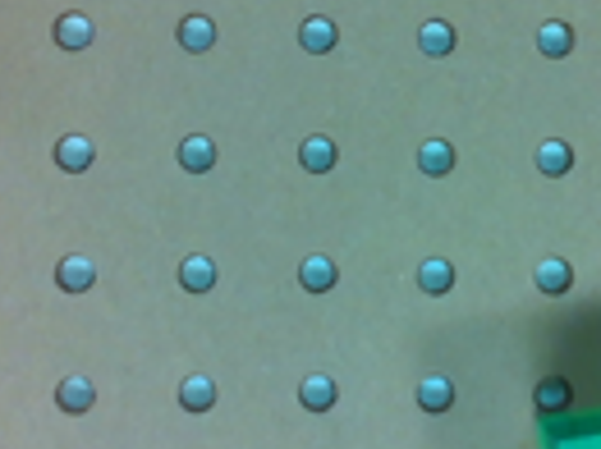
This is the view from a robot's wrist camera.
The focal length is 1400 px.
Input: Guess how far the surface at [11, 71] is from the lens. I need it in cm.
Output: I'd estimate 29.1 cm.
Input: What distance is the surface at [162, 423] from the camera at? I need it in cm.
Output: About 29.3 cm from the camera.
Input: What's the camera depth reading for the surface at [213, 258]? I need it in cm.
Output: 29.1 cm.
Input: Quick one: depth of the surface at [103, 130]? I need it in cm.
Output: 29.1 cm from the camera.
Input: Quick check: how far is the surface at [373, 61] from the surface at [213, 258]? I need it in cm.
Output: Estimated: 5.2 cm.
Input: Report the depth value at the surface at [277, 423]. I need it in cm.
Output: Somewhere near 29.2 cm.
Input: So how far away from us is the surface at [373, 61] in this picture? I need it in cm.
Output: 28.9 cm.
